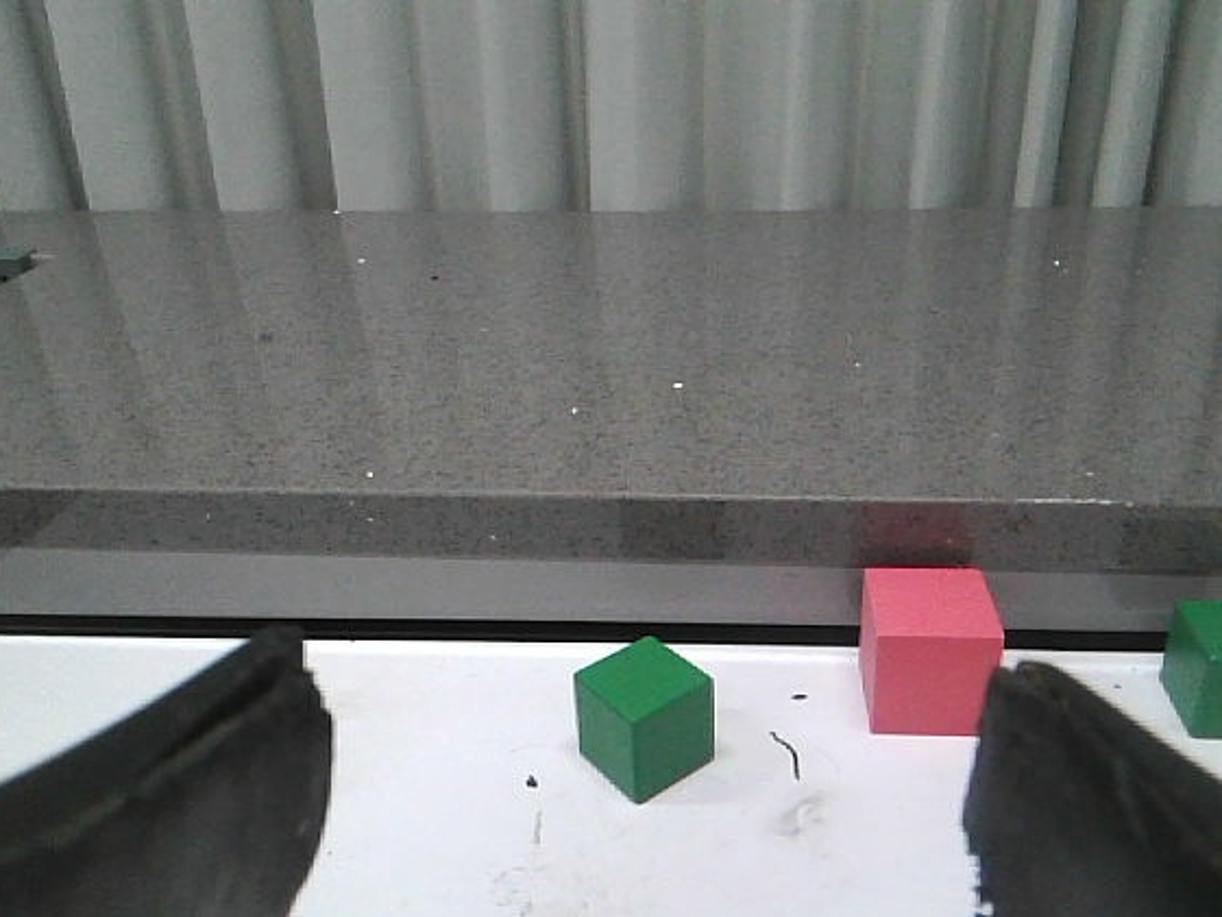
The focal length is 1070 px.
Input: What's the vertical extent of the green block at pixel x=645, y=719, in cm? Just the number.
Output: 4.9
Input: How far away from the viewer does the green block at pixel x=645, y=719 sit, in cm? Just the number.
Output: 48.0
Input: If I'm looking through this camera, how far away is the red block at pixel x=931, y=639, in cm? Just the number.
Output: 50.6
